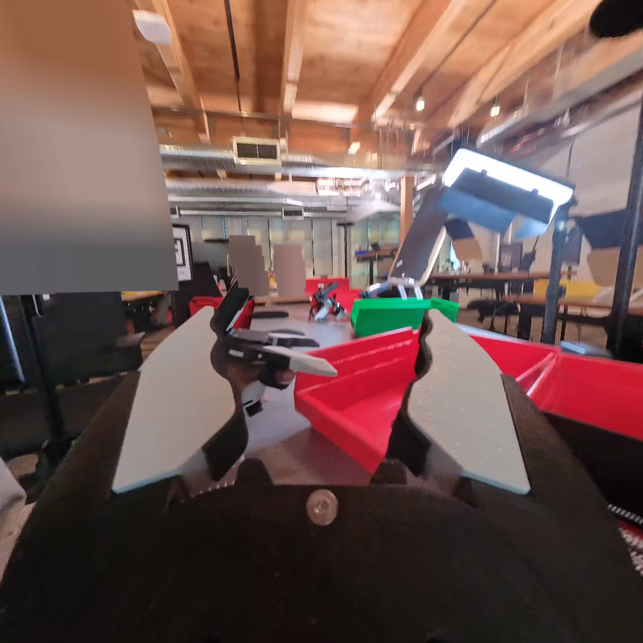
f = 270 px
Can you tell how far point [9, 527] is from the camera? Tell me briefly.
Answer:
From the lens, point [9, 527] is about 0.220 m away.
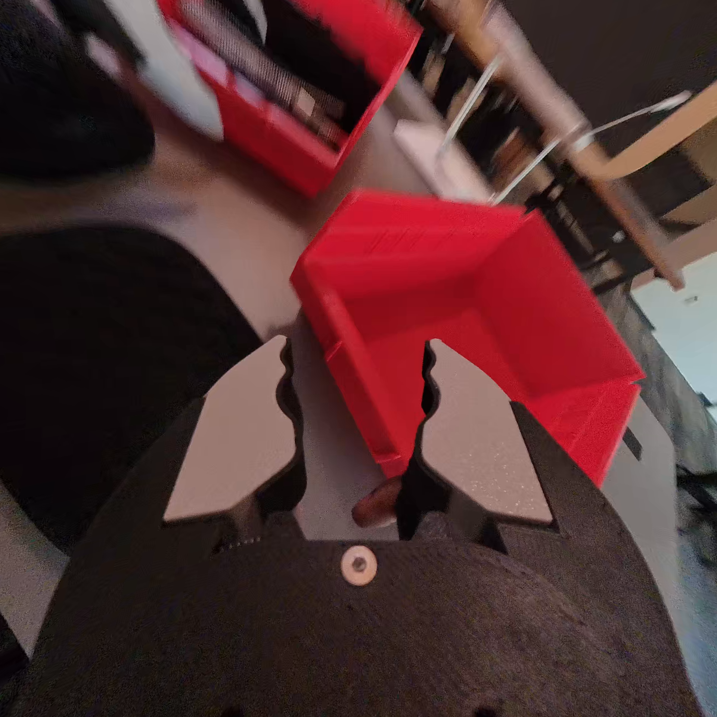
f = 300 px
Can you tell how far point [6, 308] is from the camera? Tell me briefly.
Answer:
From the lens, point [6, 308] is about 0.135 m away.
